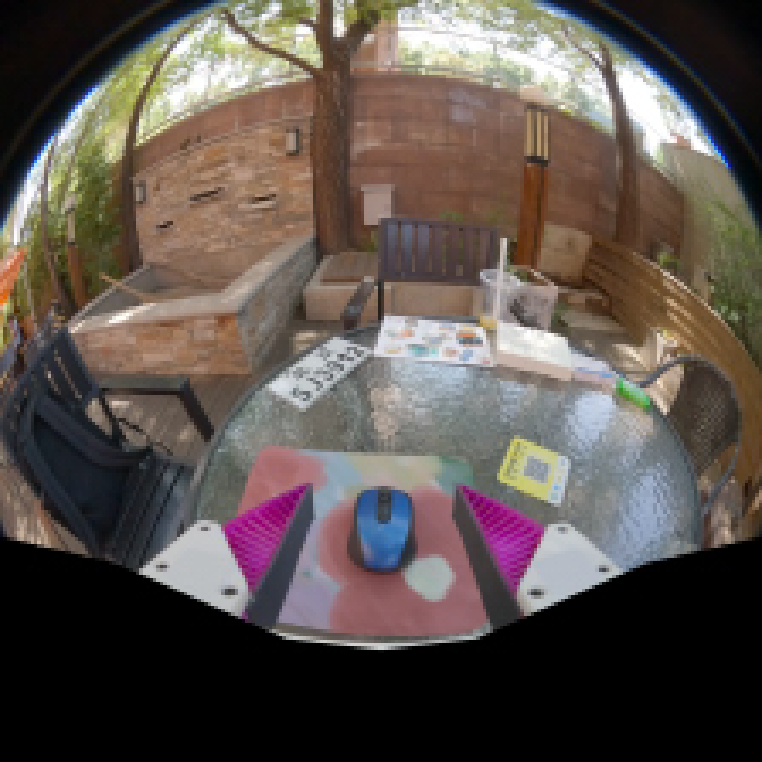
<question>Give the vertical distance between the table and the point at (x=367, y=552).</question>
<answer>About 2.8cm</answer>
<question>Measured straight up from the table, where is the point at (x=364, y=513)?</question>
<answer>About 3.1cm</answer>
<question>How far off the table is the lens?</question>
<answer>About 28.3cm</answer>
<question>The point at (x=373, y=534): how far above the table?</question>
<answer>About 3.3cm</answer>
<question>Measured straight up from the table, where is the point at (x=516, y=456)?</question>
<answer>About 0.0cm</answer>
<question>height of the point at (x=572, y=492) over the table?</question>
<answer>About 0.0cm</answer>
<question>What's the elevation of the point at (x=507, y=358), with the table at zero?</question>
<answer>About 1.8cm</answer>
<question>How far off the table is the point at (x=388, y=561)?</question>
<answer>About 2.6cm</answer>
